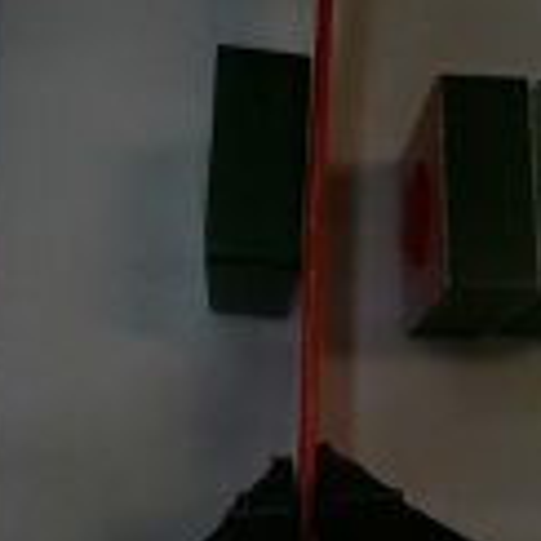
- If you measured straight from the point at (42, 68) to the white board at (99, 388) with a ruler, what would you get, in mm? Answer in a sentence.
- A straight line from the point at (42, 68) to the white board at (99, 388) would be 65 millimeters long.
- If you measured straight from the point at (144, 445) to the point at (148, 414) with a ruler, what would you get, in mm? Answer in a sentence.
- A straight line from the point at (144, 445) to the point at (148, 414) would be 6 millimeters long.
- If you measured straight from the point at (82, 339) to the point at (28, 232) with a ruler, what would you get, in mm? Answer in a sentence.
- A straight line from the point at (82, 339) to the point at (28, 232) would be 25 millimeters long.
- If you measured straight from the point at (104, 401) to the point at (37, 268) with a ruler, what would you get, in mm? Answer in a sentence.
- A straight line from the point at (104, 401) to the point at (37, 268) would be 30 millimeters long.
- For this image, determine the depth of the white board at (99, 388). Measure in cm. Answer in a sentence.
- The white board at (99, 388) is at a depth of 16.3 centimeters.
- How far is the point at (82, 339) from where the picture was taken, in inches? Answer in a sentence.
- The camera sees the point at (82, 339) at a depth of 6.5 inches.
